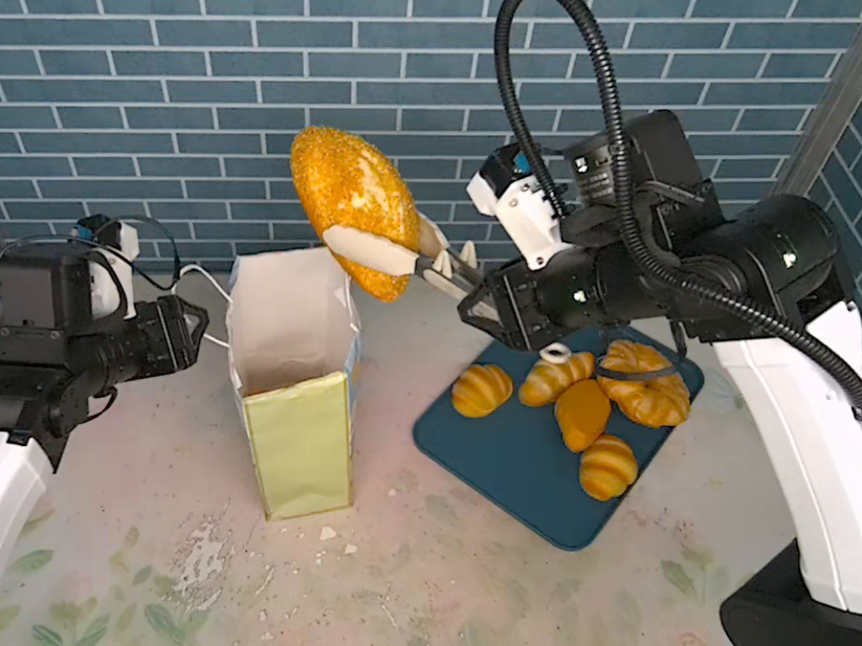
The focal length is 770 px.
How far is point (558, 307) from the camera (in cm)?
55.2
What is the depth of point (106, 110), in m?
1.057
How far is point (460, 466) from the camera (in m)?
1.011
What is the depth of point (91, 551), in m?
0.943
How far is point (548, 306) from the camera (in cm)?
56.2
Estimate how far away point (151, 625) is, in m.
0.888
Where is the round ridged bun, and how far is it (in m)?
(481, 392), 1.048 m
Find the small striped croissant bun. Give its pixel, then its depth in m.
(610, 465), 0.978 m
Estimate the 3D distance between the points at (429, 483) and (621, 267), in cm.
56.2
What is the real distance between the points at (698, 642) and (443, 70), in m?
0.760
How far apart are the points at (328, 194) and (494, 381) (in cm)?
46.4
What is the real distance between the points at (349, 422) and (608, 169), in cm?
45.0
